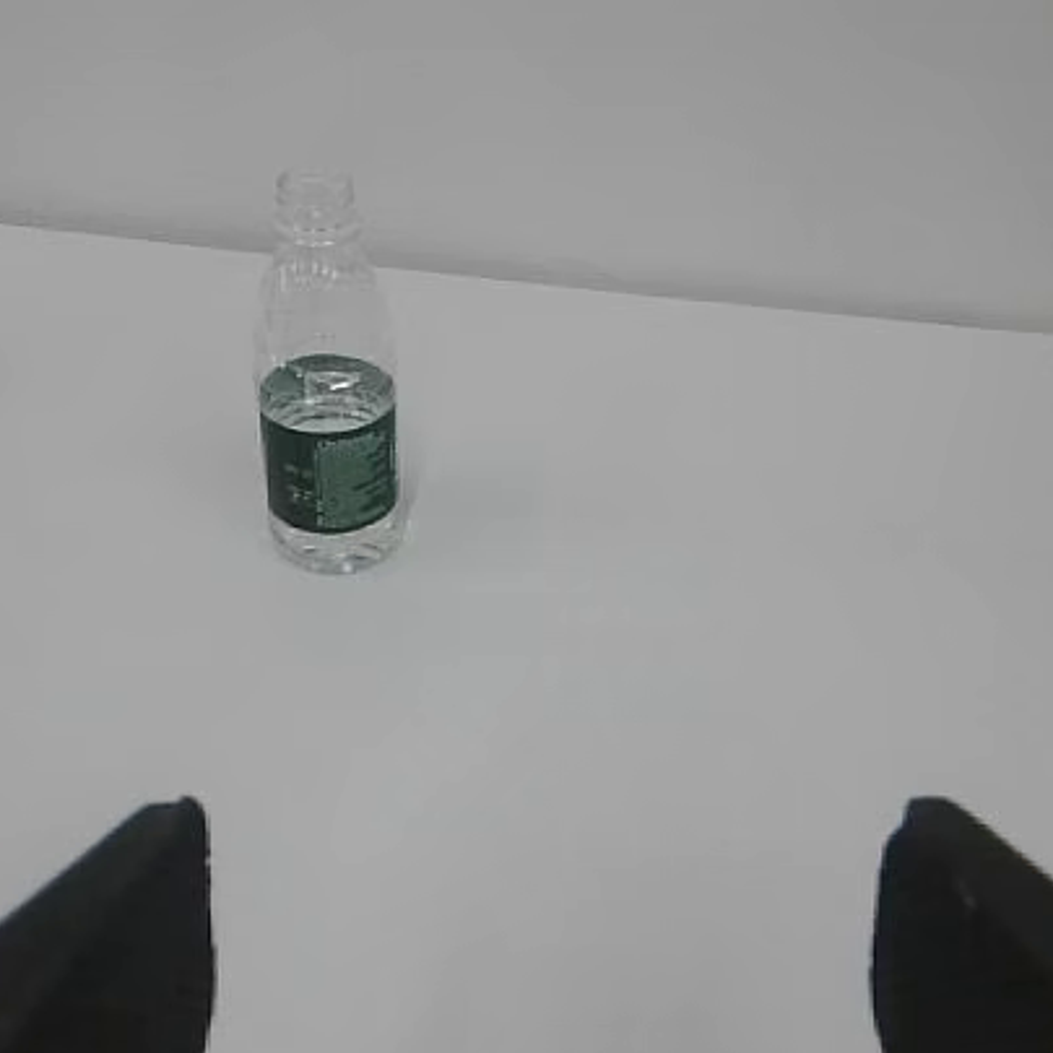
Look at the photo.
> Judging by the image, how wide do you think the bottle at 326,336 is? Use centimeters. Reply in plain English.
5.4cm
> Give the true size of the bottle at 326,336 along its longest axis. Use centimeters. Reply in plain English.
It's about 16.8cm long.
